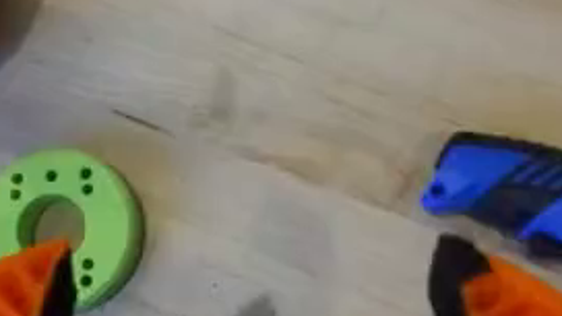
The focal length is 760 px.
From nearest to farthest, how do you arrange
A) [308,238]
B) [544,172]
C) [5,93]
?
[544,172] < [308,238] < [5,93]

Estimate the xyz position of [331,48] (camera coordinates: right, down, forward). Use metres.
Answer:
(0.027, -0.060, 0.425)

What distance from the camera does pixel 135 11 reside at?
0.441 m

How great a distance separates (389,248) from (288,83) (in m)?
0.106

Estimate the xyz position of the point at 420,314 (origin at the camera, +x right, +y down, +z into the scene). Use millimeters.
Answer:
(70, 80, 382)

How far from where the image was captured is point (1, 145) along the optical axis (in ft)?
1.397

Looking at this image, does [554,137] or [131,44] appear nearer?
[554,137]

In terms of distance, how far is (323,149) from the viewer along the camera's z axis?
0.410 meters

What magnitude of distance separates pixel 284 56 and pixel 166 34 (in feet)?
0.227

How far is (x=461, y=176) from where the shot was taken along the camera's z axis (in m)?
0.367

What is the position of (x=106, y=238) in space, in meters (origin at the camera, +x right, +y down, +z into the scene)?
(-0.091, 0.042, 0.386)

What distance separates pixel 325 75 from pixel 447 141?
0.244 feet

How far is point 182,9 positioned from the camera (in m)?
0.439

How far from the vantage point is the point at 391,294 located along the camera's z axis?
1.270ft

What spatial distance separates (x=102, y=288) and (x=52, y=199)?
0.059m

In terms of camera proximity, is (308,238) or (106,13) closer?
(308,238)

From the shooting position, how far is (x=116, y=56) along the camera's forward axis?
0.434m

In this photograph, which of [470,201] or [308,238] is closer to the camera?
[470,201]

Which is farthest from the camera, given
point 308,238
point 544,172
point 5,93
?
point 5,93

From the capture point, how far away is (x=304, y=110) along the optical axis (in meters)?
0.417

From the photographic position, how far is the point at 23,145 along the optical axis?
0.425m

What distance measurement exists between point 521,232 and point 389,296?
72mm
